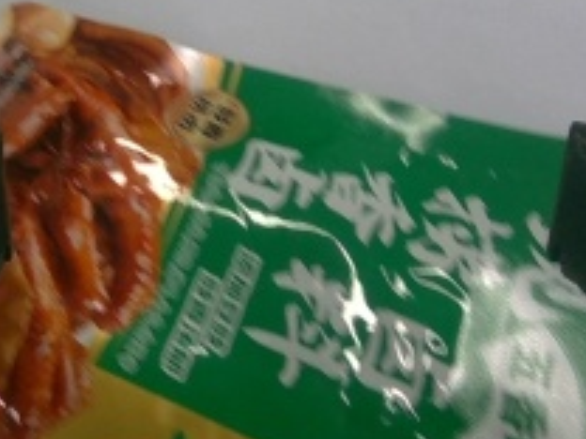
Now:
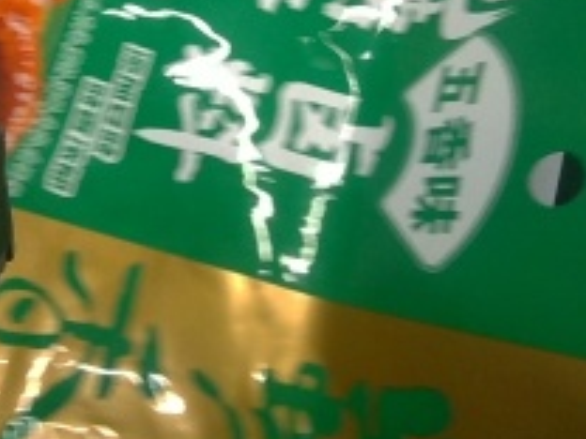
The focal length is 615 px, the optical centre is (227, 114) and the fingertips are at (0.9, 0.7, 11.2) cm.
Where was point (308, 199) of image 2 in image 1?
[393, 420]
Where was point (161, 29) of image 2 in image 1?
[270, 239]
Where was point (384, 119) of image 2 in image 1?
[458, 361]
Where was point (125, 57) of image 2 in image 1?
[238, 258]
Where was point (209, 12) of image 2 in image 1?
[313, 232]
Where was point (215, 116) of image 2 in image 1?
[316, 330]
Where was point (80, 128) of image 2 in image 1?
[193, 316]
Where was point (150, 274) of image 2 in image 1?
out of view
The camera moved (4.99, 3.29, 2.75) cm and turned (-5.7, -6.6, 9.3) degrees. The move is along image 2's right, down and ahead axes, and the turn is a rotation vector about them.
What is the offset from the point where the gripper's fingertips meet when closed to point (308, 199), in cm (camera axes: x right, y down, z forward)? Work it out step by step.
In image 1: (393, 420)
Lens distortion: small
Corrected for the turn = (393, 420) rotated by (5.7, 6.6, -9.3) degrees = (506, 322)
Parallax in x = 506 − 308 = 198 px
Pixels from centre = 506 − 227 = 279 px
Depth = (focal length × move right − pixels from centre × move ahead) ÷ parallax = (615 × 4.99 − 279 × 2.75) ÷ 198 = (3068.85 − 767.25) ÷ 198 = 2301.6 ÷ 198 = 11.6 cm
Right of the camera = (x − centre x) × depth ÷ focal length = (308 − 227) × 11.6 ÷ 615 = 1.5 cm
Down from the camera = (y − centre y) × depth ÷ focal length = (199 − 114) × 11.6 ÷ 615 = 1.6 cm
From the fingertips = (right, down, depth) − fingertips = (1.5, 1.6, 11.6) − (0.9, 0.7, 11.2) = (0.6, 0.9, 0.4) cm
Is that point where the fingertips would close? maybe
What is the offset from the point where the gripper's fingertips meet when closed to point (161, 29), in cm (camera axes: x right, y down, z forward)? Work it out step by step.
In image 1: (270, 239)
Lens distortion: small
Corrected for the turn = (270, 239) rotated by (5.7, 6.6, -9.3) degrees = (356, 164)
Parallax in x = 356 − 161 = 195 px
Pixels from centre = 356 − 227 = 129 px
Depth = (focal length × move right − pixels from centre × move ahead) ÷ parallax = (615 × 4.99 − 129 × 2.75) ÷ 195 = (3068.85 − 354.75) ÷ 195 = 2714.1 ÷ 195 = 13.9 cm
Right of the camera = (x − centre x) × depth ÷ focal length = (161 − 227) × 13.9 ÷ 615 = -1.5 cm
Down from the camera = (y − centre y) × depth ÷ focal length = (29 − 114) × 13.9 ÷ 615 = -1.9 cm
From the fingertips = (right, down, depth) − fingertips = (-1.5, -1.9, 13.9) − (0.9, 0.7, 11.2) = (-2.4, -2.6, 2.7) cm
Is that point where the fingertips would close? no
